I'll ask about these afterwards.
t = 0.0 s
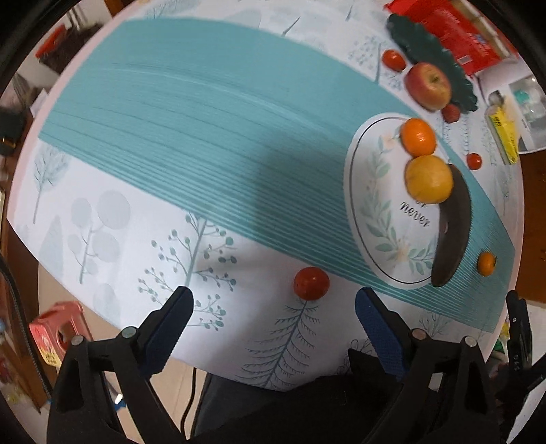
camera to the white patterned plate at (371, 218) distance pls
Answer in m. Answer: 0.185 m
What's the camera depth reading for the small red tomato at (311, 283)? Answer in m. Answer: 0.158 m
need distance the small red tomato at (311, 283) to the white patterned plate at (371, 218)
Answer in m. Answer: 0.088 m
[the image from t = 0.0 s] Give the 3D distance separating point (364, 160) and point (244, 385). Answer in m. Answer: 0.257 m
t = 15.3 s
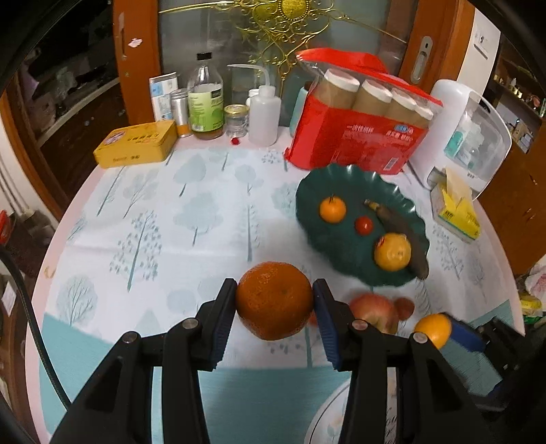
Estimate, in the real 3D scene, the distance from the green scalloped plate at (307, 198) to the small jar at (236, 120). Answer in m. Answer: 0.246 m
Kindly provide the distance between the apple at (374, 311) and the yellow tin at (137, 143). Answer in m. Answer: 0.476 m
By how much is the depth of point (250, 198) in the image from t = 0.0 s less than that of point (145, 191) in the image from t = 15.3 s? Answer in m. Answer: 0.151 m
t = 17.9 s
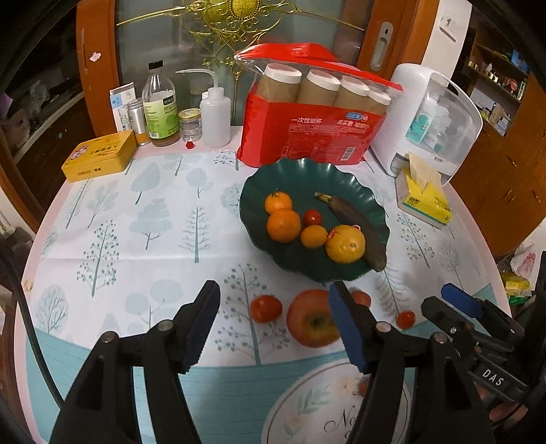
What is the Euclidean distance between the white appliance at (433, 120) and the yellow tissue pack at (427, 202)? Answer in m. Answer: 0.205 m
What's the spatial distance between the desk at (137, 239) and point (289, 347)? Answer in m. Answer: 0.259 m
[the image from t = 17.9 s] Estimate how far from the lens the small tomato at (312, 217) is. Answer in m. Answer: 0.297 m
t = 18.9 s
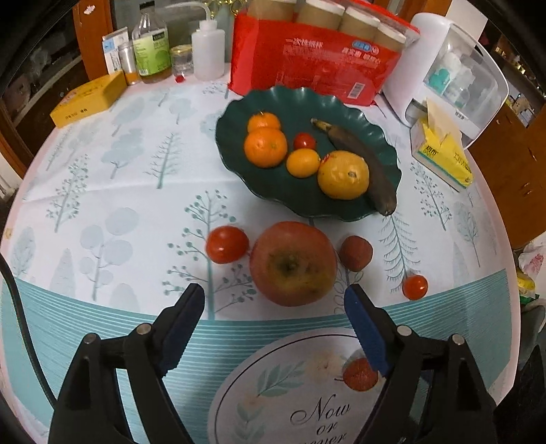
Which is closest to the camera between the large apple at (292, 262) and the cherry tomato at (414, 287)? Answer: The large apple
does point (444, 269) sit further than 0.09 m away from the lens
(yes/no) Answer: Yes
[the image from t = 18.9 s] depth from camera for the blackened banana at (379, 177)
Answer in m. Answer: 0.198 m
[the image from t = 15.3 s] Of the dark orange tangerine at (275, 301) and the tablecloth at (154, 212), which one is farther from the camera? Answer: The tablecloth
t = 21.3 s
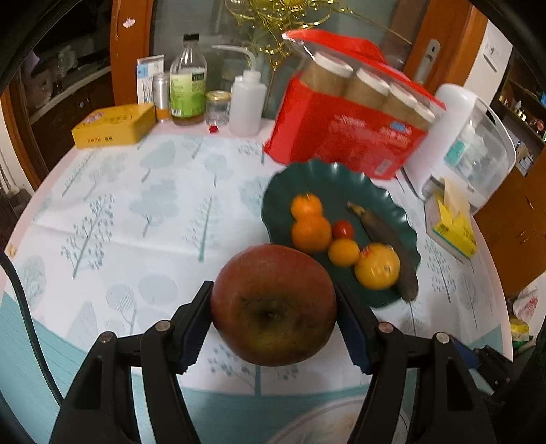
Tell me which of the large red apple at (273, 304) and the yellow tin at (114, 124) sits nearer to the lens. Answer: The large red apple
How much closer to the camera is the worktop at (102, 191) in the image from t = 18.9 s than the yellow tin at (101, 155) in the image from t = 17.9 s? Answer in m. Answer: 0.109 m
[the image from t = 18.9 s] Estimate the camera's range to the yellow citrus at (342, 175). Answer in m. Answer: 0.186 m
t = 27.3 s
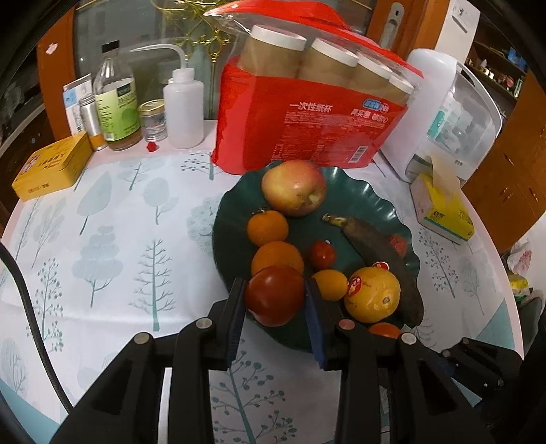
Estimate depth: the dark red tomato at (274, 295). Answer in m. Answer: 0.107 m
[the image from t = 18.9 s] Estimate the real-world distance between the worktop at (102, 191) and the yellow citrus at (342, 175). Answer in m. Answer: 0.279 m
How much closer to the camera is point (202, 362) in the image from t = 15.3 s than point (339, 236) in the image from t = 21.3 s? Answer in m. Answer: 0.186 m
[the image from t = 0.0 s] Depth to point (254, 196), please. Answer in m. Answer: 0.169 m
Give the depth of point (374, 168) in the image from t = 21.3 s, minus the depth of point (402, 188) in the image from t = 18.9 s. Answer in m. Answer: 0.100 m
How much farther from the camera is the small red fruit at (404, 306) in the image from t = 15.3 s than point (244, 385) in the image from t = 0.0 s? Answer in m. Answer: 0.047 m
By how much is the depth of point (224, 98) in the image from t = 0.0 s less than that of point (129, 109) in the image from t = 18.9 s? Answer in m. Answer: 0.103 m
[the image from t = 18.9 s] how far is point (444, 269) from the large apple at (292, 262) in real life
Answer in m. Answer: 0.240 m
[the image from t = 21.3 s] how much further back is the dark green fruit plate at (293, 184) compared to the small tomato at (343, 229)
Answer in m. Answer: 0.053 m
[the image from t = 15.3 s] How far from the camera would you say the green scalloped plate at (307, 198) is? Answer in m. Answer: 0.321 m
